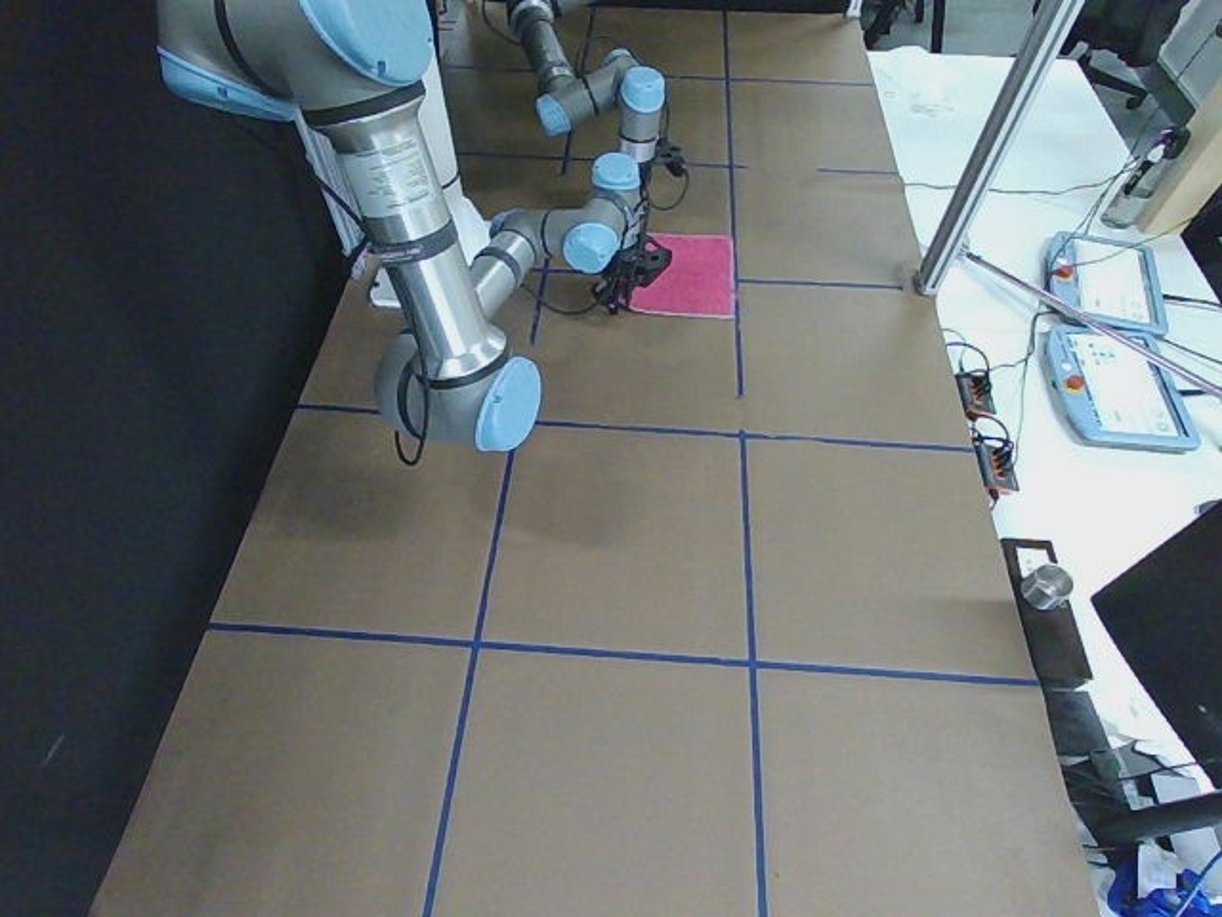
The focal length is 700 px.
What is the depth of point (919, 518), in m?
1.141
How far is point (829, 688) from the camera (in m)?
0.985
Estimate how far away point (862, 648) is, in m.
1.019
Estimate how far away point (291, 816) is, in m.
0.894
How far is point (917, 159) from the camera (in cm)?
188.6
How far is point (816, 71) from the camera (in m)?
1.955
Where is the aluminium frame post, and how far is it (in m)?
(993, 167), 1.189 m
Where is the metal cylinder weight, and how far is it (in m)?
(1045, 587), 1.080 m
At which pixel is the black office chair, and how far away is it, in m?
(1135, 31), 2.982 m
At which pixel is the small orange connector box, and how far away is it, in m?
(974, 386), 1.379 m
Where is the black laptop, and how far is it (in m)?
(1165, 614), 0.882 m
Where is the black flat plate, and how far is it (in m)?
(1054, 637), 1.066 m
